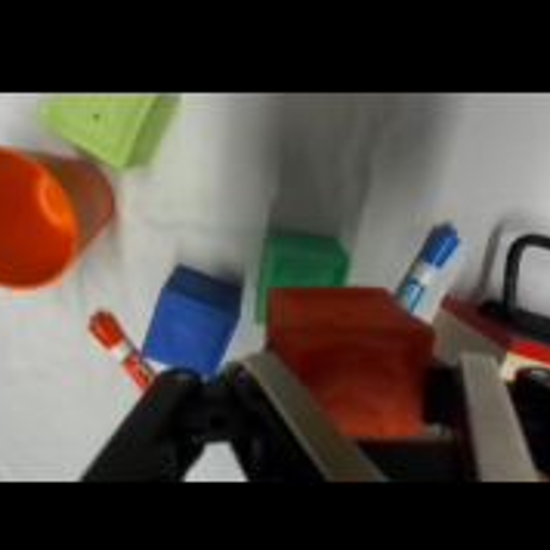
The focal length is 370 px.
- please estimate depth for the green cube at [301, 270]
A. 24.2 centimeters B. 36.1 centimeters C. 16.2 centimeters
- A. 24.2 centimeters
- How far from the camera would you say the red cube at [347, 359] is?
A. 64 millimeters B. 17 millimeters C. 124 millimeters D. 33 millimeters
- C. 124 millimeters
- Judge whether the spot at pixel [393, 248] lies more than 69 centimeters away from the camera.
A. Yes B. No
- B. No
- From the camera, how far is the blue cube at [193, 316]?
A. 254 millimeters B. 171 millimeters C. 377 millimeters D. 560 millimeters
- A. 254 millimeters
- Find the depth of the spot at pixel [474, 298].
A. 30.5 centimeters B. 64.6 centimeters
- A. 30.5 centimeters
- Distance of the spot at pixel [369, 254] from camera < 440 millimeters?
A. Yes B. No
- A. Yes
